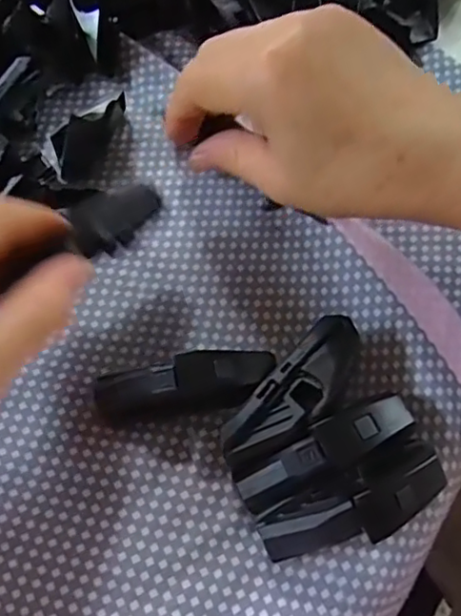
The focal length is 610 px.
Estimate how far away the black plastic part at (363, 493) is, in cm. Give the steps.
Opposite edges: (267, 553), (442, 466)
Real size ~ 7.1 cm
Size in the image = sqrt((442 - 267)**2 + (553 - 466)**2) = 195 px
Distance from the camera = focal length * real size / size in the image = 610 * 7.1 / 195 = 22.2 cm
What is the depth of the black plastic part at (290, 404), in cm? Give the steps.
Opposite edges: (357, 330), (229, 468)
Real size ~ 7.4 cm
Size in the image = sqrt((357 - 229)**2 + (468 - 330)**2) = 188 px
Distance from the camera = focal length * real size / size in the image = 610 * 7.4 / 188 = 24.0 cm
